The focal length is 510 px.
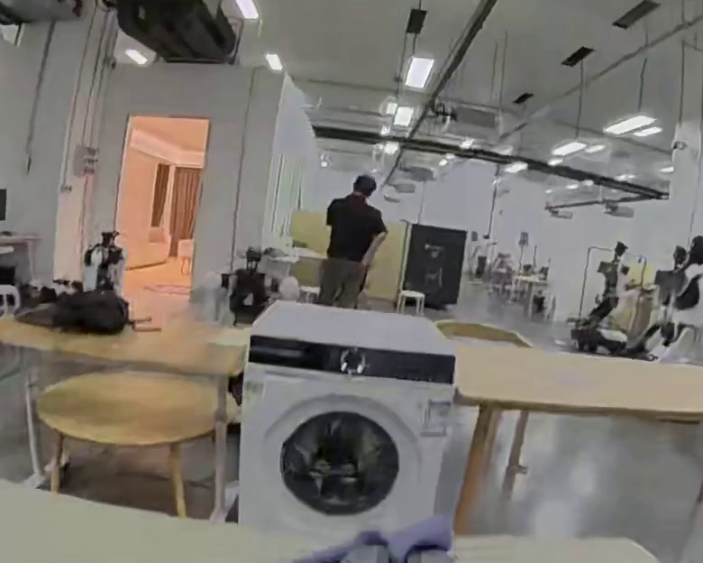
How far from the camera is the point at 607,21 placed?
6831 mm

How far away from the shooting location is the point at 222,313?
2.848 meters

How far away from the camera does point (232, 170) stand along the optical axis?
613.4 cm

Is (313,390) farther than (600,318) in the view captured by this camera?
No

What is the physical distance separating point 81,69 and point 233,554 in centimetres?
619.2

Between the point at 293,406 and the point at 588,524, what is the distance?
158.2 cm

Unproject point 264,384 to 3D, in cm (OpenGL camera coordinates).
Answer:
(-24.0, -27.8, -136.7)

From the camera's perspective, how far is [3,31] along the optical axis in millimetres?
5006

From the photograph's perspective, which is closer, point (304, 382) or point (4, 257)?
point (304, 382)

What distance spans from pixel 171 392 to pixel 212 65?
17.270ft

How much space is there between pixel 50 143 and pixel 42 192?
0.583m

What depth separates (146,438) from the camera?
59.01 inches

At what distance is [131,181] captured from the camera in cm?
652.5

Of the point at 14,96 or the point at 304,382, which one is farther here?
the point at 14,96

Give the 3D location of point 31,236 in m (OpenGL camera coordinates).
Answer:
(-3.609, 0.564, -5.089)

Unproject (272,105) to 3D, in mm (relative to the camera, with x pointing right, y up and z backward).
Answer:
(-993, 2184, -6111)

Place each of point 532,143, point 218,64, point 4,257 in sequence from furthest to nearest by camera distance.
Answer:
point 532,143 → point 218,64 → point 4,257

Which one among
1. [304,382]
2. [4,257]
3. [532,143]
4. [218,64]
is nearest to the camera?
[304,382]

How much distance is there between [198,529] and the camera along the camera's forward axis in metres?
0.860

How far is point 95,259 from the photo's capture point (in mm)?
3317

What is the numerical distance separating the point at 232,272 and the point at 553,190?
642.5cm

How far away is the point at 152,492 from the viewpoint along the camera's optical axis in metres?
1.861

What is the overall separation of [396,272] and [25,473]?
6.193 m
